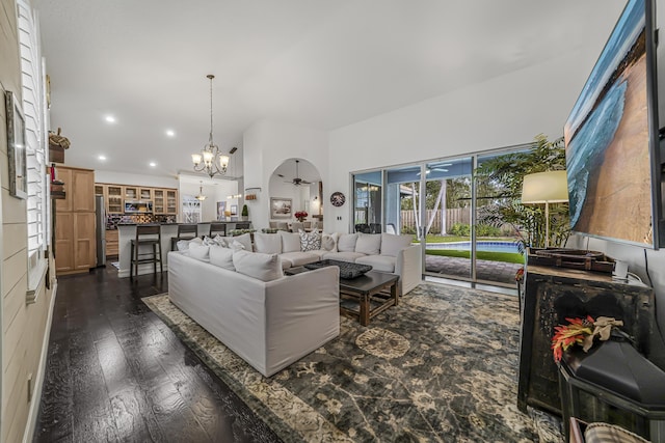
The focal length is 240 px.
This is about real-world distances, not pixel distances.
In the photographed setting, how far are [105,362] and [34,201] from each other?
1.37 metres

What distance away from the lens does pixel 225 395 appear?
5.33ft

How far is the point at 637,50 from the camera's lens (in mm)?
1001

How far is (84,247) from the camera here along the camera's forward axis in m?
5.27

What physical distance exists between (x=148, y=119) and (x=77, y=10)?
11.5ft

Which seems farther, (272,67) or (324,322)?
(272,67)

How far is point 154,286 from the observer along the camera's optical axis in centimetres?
418

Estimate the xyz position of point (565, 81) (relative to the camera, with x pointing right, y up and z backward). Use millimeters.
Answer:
(3296, 1982, -3441)

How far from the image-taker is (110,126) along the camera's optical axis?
6.03m

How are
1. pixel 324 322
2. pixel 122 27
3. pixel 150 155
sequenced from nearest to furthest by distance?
pixel 324 322 < pixel 122 27 < pixel 150 155

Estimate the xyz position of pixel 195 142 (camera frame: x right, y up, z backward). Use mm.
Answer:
(-4065, 2349, -7246)

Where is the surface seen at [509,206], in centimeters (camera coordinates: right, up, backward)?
(245, 20, -337)

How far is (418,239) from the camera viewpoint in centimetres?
513

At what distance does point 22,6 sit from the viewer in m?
1.68

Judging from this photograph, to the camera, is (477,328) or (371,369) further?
(477,328)

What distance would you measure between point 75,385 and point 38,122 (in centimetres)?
209

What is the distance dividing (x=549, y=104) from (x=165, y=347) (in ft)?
18.6

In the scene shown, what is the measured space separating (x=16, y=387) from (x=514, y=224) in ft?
15.3

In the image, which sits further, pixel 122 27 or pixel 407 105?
pixel 407 105

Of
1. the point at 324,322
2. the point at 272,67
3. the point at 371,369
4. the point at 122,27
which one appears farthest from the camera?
the point at 272,67

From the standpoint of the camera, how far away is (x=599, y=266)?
137 centimetres

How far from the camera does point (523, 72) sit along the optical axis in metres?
3.77

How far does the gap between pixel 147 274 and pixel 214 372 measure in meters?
4.51
